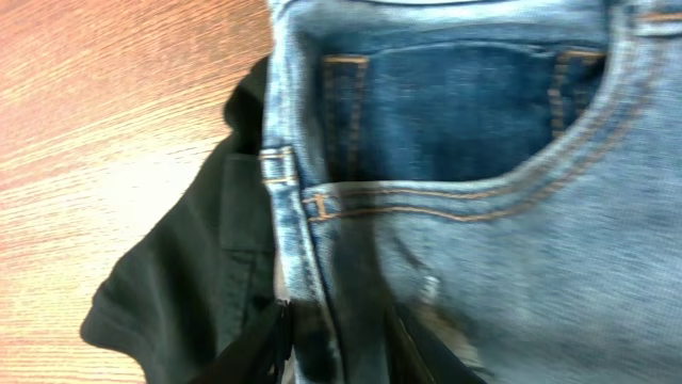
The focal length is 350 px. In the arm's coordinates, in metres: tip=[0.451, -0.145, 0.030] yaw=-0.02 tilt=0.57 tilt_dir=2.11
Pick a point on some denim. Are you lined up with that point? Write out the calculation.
Denim: pixel (472, 142)
Going straight down, the gripper lands at: (341, 313)
Error right in the picture ≈ 0.036 m
Error up in the picture ≈ 0.049 m
Picture right, in the arm's axes = (cos(yaw), sin(yaw)) = (cos(-0.02), sin(-0.02)) = (1.000, -0.020)
Picture up, in the arm's axes = (-sin(yaw), cos(yaw)) = (0.020, 1.000)
Move = error right * picture right + error up * picture up = 0.036 * (1.000, -0.020) + 0.049 * (0.020, 1.000) = (0.037, 0.048) m
Goal = tip + move = (0.451, -0.145) + (0.037, 0.048) = (0.488, -0.097) m
Length of the move = sqrt(0.037^2 + 0.048^2) = 0.061 m
Lined up (within 0.02 m)? 0.061 >= 0.02, so no
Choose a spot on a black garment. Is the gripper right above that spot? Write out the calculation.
Black garment: pixel (185, 289)
Going straight down, the gripper lands at: (341, 313)
Error right in the picture ≈ -0.083 m
Error up in the picture ≈ -0.007 m (as if seen from straight overhead; perspective puts the point's pixel above the landing spot)
Picture right, in the arm's axes = (cos(yaw), sin(yaw)) = (cos(-0.02), sin(-0.02)) = (1.000, -0.020)
Picture up, in the arm's axes = (-sin(yaw), cos(yaw)) = (0.020, 1.000)
Move = error right * picture right + error up * picture up = -0.083 * (1.000, -0.020) + (-0.007) * (0.020, 1.000) = (-0.083, -0.005) m
Goal = tip + move = (0.451, -0.145) + (-0.083, -0.005) = (0.368, -0.150) m
Length of the move = sqrt((-0.083)^2 + (-0.005)^2) = 0.083 m
Lined up (within 0.02 m)? 0.083 >= 0.02, so no
